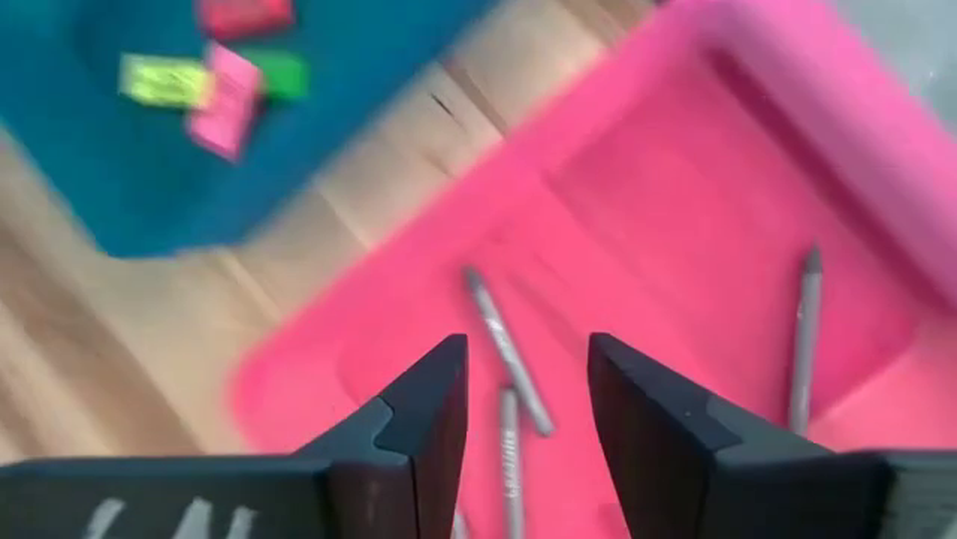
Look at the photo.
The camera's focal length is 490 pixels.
> To center the pink bin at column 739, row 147 on the gripper's axis, what sideways and vertical motion is required? No need to be exact.
106 millimeters to the right, 30 millimeters up
> how far till the fingertips are even with the grey crayon at column 506, row 346
No need to be exact.
106 millimeters
> Relative to my fingertips, how far to the side is the grey crayon at column 506, row 346? No need to be exact.
3 millimeters to the left
